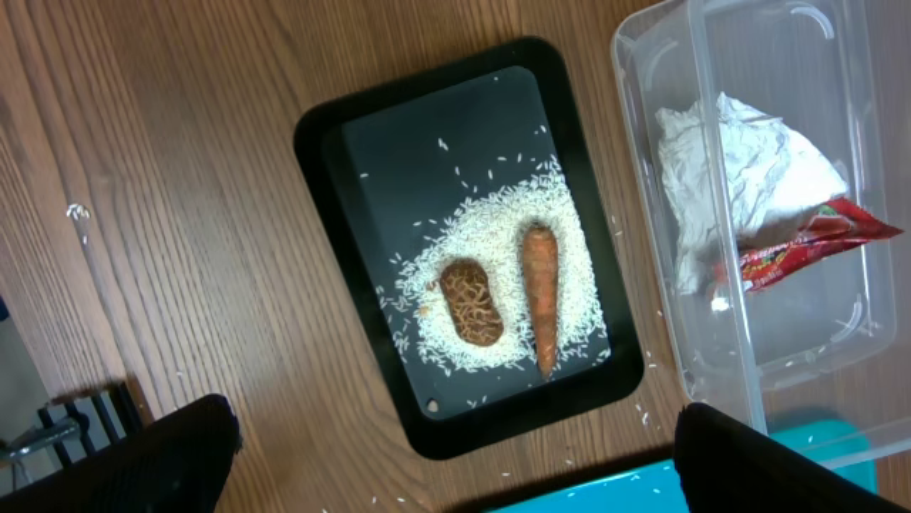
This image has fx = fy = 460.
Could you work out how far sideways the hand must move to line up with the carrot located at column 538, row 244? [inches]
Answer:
2.3 inches to the right.
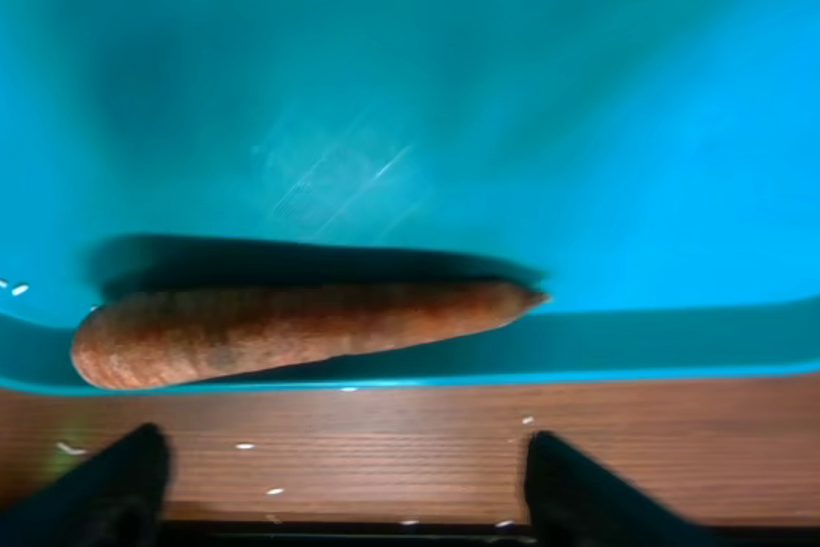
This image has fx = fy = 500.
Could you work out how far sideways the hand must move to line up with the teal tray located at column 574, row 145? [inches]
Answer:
2.1 inches to the right.
